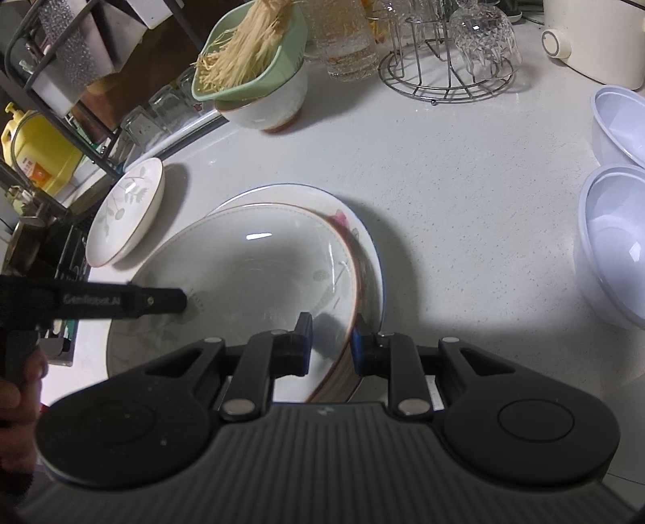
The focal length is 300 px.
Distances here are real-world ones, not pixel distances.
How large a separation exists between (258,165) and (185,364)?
274mm

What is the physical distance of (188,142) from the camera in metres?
0.41

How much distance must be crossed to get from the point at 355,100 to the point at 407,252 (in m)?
0.20

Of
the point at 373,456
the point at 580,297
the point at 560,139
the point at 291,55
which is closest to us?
the point at 373,456

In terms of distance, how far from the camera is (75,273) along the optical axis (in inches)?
21.52

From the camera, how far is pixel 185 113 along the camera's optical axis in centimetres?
42.5

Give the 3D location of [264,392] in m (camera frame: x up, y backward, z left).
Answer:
(-0.033, -0.062, 0.014)

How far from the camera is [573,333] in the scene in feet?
0.45

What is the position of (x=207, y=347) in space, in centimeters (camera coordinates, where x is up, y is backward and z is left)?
(-3.0, -8.2, 3.6)

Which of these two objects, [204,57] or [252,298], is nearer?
[252,298]

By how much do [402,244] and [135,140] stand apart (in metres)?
0.51

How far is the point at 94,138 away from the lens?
1.462ft

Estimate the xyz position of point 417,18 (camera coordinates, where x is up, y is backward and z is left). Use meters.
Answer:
(0.272, -0.262, -0.107)

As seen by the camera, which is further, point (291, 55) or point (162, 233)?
point (162, 233)

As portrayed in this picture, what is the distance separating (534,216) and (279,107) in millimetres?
260

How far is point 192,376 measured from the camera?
0.213 feet

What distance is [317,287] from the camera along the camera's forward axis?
0.17 m

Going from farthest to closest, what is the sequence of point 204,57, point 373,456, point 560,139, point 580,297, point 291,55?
point 204,57, point 291,55, point 560,139, point 580,297, point 373,456

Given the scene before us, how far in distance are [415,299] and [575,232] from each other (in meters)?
0.13

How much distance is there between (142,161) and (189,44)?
8.35 inches

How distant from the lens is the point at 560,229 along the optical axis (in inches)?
6.65

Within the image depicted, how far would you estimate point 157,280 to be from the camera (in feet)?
0.64

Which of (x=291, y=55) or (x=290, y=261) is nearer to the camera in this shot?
(x=290, y=261)
